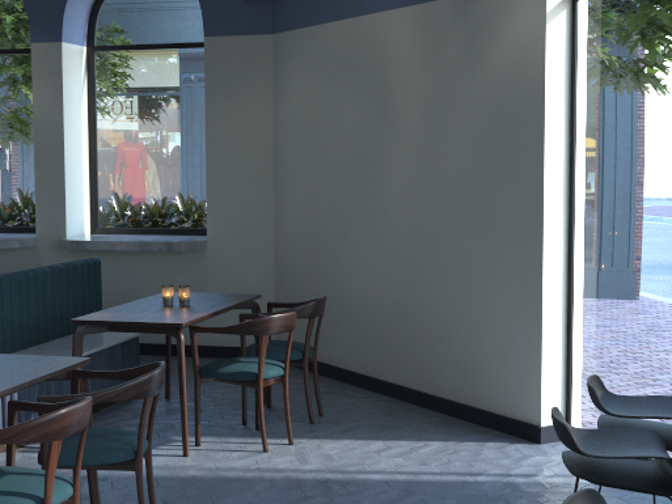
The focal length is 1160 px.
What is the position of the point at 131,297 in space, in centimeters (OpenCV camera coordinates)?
(-175, 39, 992)

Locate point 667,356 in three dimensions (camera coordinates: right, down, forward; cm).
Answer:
(177, 56, 624)

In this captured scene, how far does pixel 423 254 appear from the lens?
25.4 feet

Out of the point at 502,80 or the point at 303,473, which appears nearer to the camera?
the point at 303,473

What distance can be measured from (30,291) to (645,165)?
12.9 feet

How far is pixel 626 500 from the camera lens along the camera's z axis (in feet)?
18.7

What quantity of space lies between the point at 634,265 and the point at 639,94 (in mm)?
924

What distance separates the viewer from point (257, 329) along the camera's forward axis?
21.4 feet

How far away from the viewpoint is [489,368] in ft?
23.6

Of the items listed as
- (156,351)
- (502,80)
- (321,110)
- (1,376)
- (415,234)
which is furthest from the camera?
(156,351)

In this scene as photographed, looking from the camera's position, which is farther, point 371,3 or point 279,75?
point 279,75

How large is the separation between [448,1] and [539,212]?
1576mm

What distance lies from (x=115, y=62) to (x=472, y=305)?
15.1 feet

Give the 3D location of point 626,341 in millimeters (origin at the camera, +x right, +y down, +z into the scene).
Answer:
(1612, 495, 6487)

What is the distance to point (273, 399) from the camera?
8056mm

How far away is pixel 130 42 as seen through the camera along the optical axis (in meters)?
10.3

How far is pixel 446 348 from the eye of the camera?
24.9 ft

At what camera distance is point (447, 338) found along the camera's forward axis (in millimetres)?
7570

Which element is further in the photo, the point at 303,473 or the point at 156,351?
the point at 156,351

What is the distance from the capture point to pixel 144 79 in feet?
33.7

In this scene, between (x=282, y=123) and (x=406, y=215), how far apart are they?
1.90 metres

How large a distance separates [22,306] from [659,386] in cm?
394

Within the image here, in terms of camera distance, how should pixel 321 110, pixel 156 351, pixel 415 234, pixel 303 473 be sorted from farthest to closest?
pixel 156 351 > pixel 321 110 > pixel 415 234 > pixel 303 473
